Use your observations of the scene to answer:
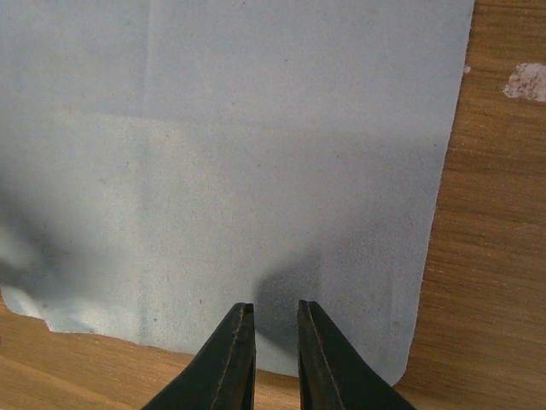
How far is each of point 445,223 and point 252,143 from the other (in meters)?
0.056

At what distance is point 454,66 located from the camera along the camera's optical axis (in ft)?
0.264

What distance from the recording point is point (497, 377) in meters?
0.090

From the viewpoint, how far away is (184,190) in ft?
0.328

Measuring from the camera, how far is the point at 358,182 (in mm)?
90

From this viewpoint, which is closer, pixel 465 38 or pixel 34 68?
pixel 465 38

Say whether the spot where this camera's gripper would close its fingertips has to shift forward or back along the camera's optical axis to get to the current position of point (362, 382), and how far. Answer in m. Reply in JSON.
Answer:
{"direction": "back", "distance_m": 0.040}

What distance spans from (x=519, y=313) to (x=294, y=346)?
0.061 m

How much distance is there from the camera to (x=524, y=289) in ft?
0.281

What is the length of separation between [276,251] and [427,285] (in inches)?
1.67

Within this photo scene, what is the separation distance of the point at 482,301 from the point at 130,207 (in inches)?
4.12

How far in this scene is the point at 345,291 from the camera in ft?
0.312

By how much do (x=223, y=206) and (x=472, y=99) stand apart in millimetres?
71

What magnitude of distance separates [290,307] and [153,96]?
0.241 feet

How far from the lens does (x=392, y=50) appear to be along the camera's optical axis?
0.271 ft

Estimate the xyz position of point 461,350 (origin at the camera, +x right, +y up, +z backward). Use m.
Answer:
(0.052, -0.040, -0.091)

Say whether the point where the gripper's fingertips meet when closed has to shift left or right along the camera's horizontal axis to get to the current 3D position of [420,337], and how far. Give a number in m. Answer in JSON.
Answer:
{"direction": "right", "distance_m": 0.040}

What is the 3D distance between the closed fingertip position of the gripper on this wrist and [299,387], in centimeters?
2.5

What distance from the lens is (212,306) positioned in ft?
0.343

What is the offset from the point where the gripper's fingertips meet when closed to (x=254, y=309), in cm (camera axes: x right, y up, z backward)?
(-0.6, 0.1, -0.6)

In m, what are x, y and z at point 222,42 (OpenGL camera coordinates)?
(-0.014, 0.045, -0.090)

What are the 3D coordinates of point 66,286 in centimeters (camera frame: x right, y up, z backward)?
(-7.2, -2.8, -11.5)

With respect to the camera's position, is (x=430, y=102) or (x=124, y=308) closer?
(x=430, y=102)

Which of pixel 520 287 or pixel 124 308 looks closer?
pixel 520 287

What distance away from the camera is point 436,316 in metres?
0.091
